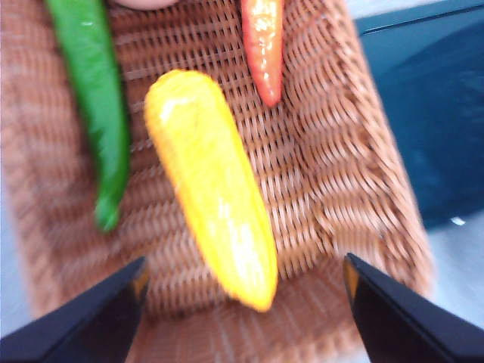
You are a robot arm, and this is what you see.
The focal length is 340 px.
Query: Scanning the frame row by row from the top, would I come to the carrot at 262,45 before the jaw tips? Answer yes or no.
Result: yes
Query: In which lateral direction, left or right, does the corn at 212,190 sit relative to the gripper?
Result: left
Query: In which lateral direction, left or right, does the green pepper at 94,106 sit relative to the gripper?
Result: left
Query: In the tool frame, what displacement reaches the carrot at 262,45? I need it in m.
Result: 0.009 m to the right, 0.076 m up, 0.136 m forward
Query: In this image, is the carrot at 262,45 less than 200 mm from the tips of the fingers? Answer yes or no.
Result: yes
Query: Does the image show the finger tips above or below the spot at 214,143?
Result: below
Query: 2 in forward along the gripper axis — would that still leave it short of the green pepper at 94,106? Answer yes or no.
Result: yes
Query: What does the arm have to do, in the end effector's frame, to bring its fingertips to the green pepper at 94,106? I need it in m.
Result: 0.092 m to the left, 0.041 m up, 0.104 m forward
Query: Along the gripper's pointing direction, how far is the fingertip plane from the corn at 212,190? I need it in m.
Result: 0.071 m
